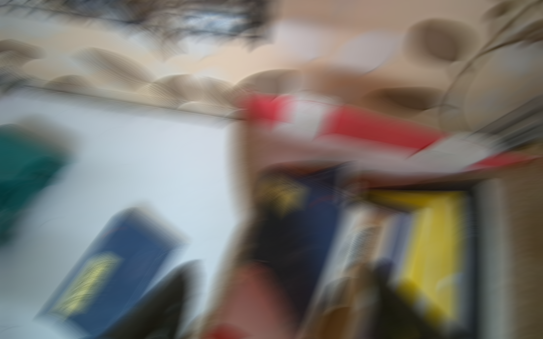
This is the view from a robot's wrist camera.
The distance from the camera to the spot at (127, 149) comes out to 17.9 inches.
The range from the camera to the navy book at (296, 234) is 9.8 inches.
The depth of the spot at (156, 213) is 15.7 inches.
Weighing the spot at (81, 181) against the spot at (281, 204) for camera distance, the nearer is the spot at (281, 204).
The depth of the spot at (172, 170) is 16.9 inches.
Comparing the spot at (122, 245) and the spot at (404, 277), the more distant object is the spot at (122, 245).
